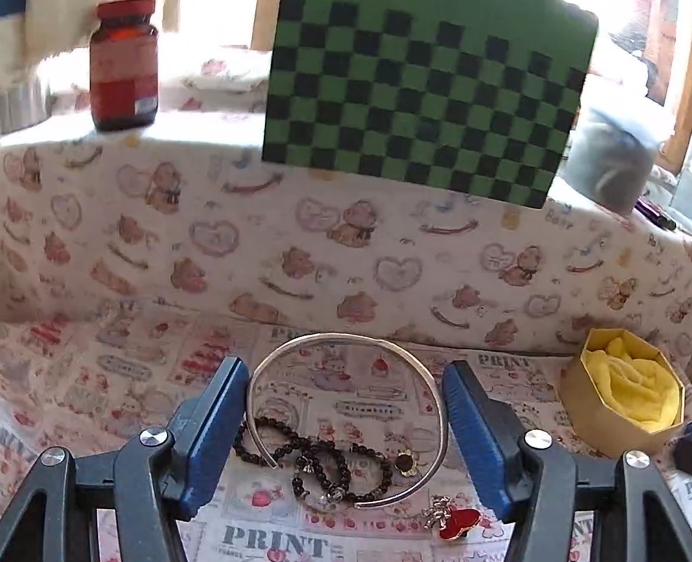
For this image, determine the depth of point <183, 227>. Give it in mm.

About 242 millimeters.

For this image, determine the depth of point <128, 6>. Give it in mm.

About 171 millimeters.

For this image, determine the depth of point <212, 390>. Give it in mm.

About 95 millimeters.

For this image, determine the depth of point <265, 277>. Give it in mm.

About 269 millimeters.

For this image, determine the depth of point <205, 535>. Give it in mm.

About 146 millimeters.

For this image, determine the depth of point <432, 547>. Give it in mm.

About 161 millimeters.

